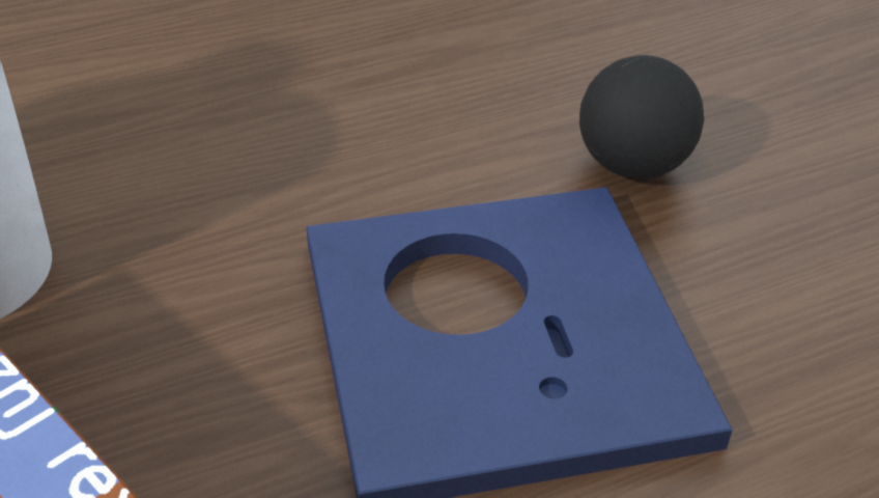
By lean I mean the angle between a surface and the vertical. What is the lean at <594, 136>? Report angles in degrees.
0
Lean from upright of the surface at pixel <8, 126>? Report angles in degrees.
1
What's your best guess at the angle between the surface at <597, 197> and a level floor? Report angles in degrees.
0
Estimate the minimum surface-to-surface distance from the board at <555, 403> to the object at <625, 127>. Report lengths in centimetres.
0.8
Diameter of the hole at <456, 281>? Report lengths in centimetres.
4.5
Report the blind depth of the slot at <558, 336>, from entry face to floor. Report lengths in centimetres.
0.6
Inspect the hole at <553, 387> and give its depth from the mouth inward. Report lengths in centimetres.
0.3
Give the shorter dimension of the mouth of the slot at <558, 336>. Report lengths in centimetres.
0.5
